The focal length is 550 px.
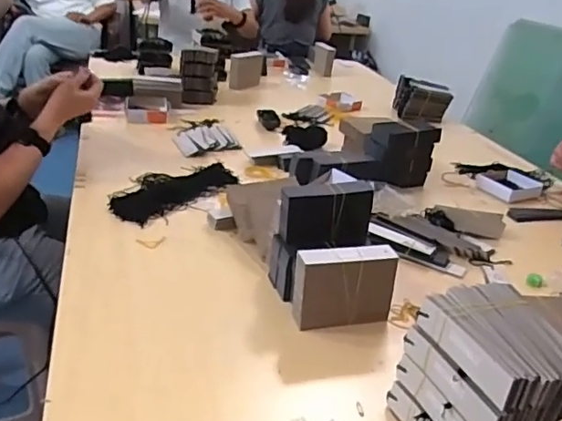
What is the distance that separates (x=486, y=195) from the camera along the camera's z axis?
114.8cm

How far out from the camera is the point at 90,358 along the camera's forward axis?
0.609 meters

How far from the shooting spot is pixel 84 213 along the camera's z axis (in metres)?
0.917

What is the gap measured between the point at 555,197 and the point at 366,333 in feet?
2.401

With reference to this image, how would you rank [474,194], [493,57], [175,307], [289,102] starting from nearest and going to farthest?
1. [175,307]
2. [474,194]
3. [289,102]
4. [493,57]

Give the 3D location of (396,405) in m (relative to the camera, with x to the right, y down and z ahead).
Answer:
(0.123, 0.208, 0.581)

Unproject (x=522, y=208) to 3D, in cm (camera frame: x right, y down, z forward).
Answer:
(49.3, -0.5, 111.3)

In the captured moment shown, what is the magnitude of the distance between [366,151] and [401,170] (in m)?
0.087

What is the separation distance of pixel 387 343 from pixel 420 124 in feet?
2.012

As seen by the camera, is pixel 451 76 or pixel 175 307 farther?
pixel 451 76

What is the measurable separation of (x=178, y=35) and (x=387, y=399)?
6.632ft

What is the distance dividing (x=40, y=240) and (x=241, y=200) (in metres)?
0.465

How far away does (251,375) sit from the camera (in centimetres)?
61.7

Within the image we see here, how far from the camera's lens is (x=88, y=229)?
873 mm

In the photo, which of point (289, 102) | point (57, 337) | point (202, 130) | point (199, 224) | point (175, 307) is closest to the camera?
point (57, 337)

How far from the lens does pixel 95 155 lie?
3.742ft

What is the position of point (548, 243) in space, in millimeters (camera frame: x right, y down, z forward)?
(487, 61, 991)

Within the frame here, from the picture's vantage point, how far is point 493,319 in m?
0.510

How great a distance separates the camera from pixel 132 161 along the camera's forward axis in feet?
3.760

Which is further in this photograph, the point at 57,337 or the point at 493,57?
the point at 493,57

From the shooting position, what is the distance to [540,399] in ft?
1.500

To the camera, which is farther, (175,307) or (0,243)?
(0,243)

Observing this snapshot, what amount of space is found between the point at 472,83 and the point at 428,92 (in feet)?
3.595
